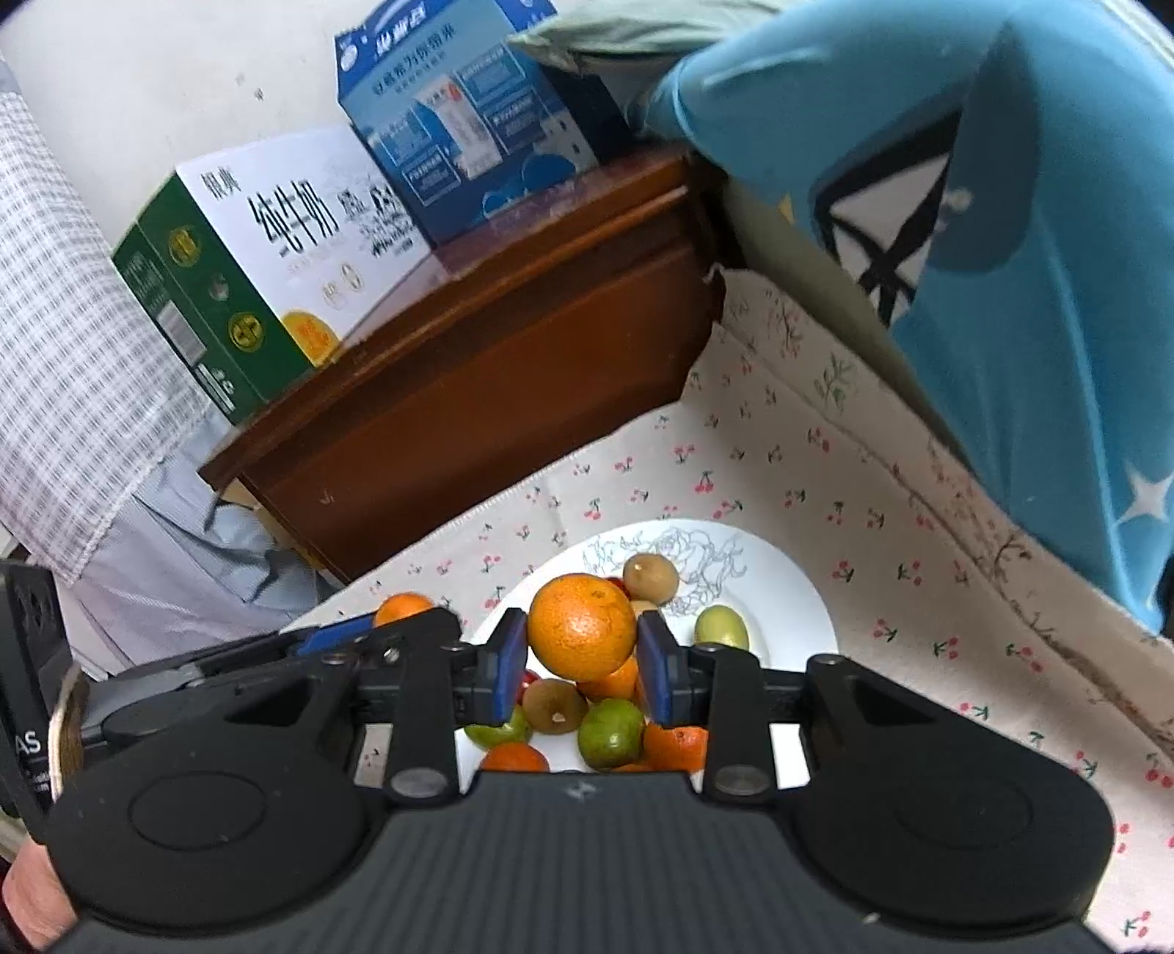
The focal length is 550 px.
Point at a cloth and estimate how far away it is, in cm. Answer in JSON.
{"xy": [984, 164], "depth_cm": 7.9}
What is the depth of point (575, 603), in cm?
14.1
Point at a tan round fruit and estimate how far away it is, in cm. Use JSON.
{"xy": [650, 574], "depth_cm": 26.5}
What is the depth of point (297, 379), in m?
0.37
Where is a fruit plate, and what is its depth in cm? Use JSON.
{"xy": [723, 564], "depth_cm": 26.7}
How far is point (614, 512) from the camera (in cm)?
35.3
